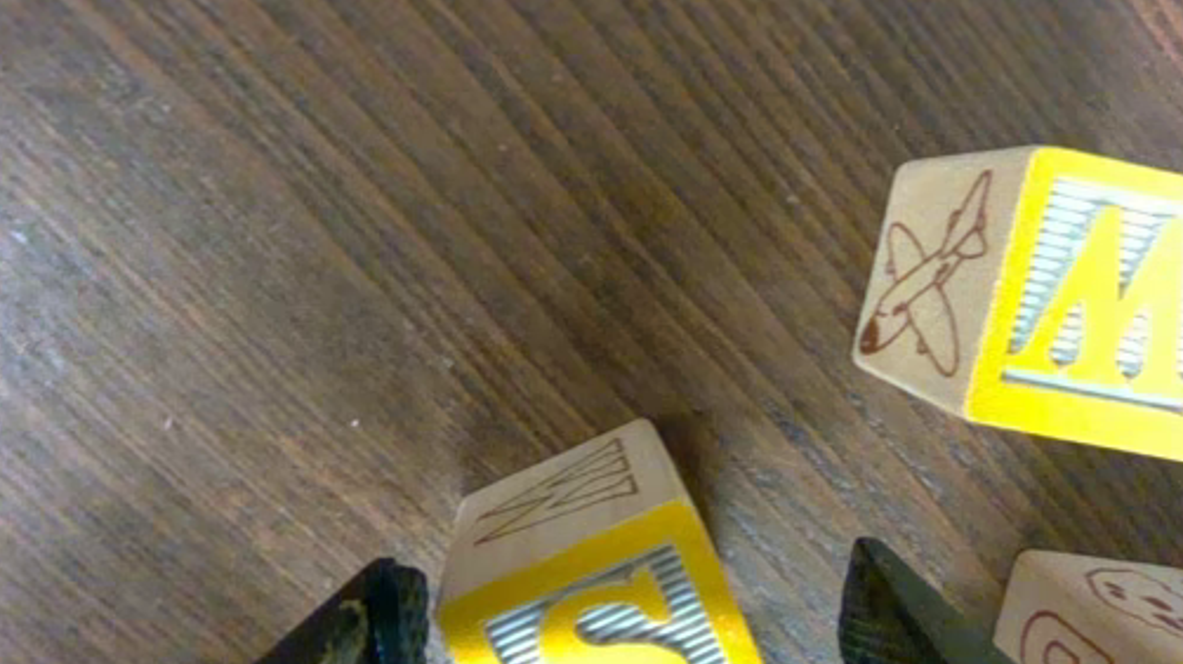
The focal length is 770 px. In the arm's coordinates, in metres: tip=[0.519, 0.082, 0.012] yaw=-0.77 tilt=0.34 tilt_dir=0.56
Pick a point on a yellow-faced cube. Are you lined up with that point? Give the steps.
Yellow-faced cube: pixel (592, 625)
Going straight down, the gripper lands at: (599, 599)
Gap right in the image ≈ -0.002 m
Gap up in the image ≈ 0.004 m
Image right, in the arm's axes = (cos(yaw), sin(yaw)) = (cos(-0.77), sin(-0.77)) = (0.718, -0.696)
Image up, in the arm's axes = (-sin(yaw), cos(yaw)) = (0.696, 0.718)
Move = gap right × image right + gap up × image up = -0.002 × (0.718, -0.696) + 0.004 × (0.696, 0.718) = (0.001, 0.004) m
New position = tip + move = (0.519, 0.082) + (0.001, 0.004) = (0.520, 0.086) m
Distance to move = √(0.001² + 0.004²) = 0.004 m
Lined up (within 0.02 m)? 0.004 < 0.02, so yes
